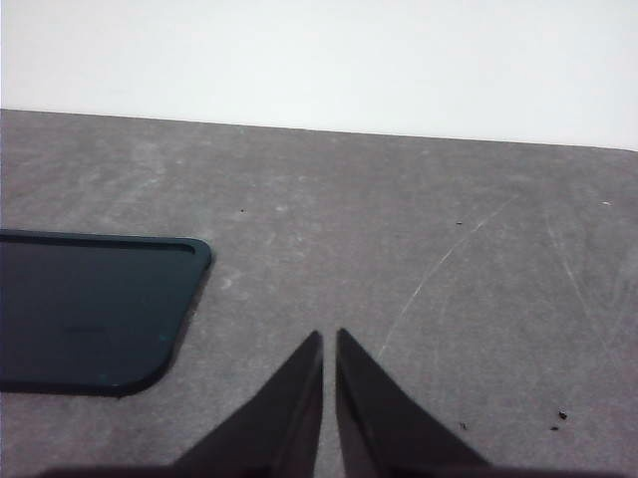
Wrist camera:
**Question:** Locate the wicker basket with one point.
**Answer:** wicker basket not visible

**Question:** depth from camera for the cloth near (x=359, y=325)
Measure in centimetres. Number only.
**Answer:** can't see any cloth

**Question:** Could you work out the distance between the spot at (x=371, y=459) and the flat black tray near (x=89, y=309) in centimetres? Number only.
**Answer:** 29.4

